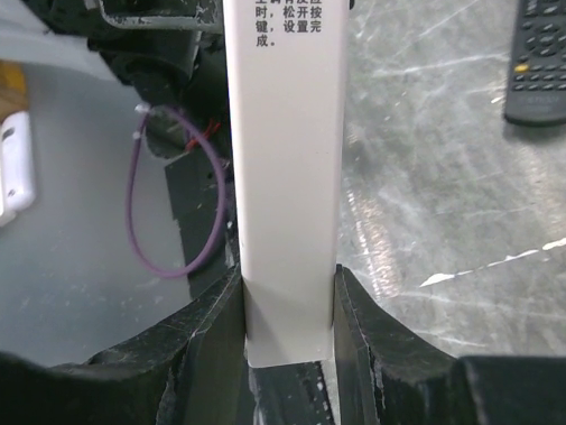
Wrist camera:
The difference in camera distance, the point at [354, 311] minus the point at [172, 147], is -40 centimeters.
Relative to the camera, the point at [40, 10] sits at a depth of 30 centimeters.
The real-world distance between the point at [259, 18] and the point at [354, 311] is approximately 7 centimeters.
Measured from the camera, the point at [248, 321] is 14 centimeters away.
